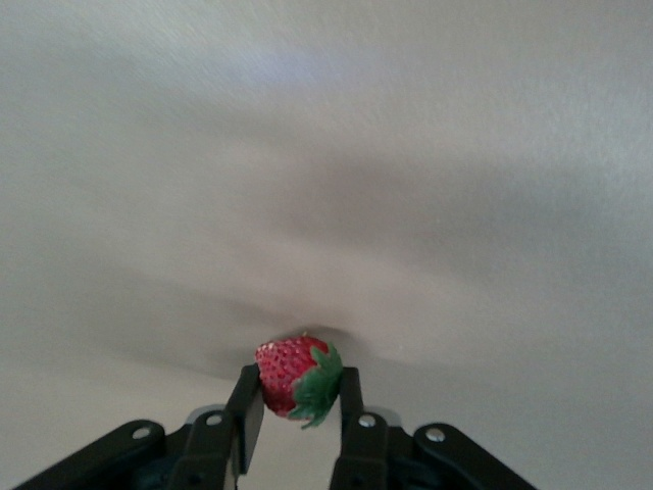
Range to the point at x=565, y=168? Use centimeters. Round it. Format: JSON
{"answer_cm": 14}
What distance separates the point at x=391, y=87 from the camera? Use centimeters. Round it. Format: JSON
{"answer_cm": 13}
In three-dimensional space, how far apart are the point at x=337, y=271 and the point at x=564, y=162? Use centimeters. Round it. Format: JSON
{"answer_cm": 9}
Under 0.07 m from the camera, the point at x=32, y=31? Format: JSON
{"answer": false}
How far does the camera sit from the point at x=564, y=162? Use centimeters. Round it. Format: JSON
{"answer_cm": 14}
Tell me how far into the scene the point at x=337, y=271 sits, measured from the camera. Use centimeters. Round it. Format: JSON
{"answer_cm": 16}
